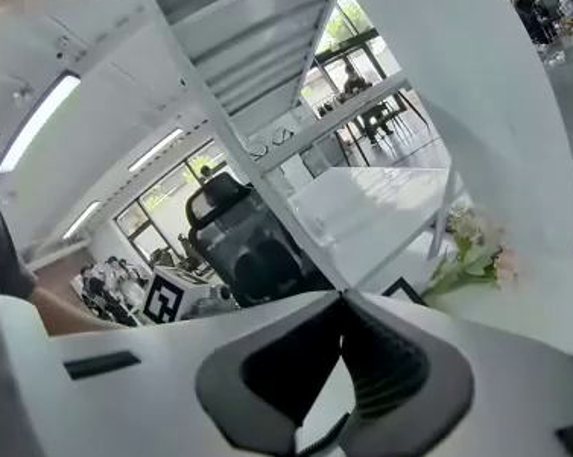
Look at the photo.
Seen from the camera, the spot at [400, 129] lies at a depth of 3066 mm.
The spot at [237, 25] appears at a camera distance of 559 mm.
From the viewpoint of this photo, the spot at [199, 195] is 1190 mm away.
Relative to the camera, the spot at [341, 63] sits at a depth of 3919 mm.
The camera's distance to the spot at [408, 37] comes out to 331 mm.
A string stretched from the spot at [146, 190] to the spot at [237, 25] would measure 5359 mm.
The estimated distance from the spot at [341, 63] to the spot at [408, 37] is 4767 mm.
